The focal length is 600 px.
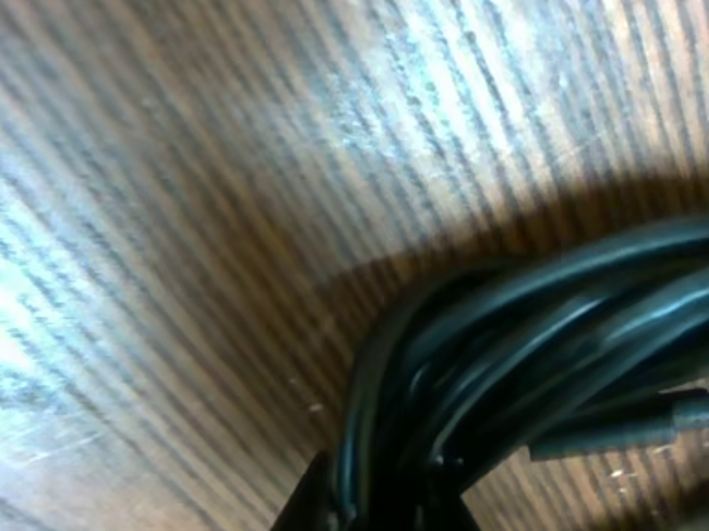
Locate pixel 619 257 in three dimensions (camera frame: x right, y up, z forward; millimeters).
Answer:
(40, 1, 88)

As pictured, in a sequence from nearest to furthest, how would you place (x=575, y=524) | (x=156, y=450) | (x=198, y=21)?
(x=198, y=21) → (x=156, y=450) → (x=575, y=524)

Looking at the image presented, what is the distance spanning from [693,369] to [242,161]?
0.077 meters

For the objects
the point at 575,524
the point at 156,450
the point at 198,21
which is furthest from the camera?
the point at 575,524

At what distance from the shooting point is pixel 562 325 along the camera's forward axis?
0.089 metres

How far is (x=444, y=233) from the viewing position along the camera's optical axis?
3.45 inches

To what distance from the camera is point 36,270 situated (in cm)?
8.0

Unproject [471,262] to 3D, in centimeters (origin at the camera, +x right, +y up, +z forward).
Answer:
(1.8, 0.0, 9.0)

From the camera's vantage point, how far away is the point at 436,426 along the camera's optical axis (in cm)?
9.0

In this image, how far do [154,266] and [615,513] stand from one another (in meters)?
0.101

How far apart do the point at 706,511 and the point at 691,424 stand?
2.9cm

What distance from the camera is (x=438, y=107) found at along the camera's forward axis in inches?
3.16

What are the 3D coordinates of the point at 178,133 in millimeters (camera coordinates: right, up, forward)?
(-22, 16, 76)

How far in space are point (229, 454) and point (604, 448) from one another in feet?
0.217

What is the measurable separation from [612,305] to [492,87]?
3.8 centimetres

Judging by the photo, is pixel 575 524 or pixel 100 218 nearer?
pixel 100 218

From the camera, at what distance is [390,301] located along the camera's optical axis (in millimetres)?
90

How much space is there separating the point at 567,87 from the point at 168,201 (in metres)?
0.056

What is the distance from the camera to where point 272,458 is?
0.098 m

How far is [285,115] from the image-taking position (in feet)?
0.254

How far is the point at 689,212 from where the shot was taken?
0.093m

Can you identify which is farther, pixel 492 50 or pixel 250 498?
pixel 250 498

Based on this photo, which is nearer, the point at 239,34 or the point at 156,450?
the point at 239,34
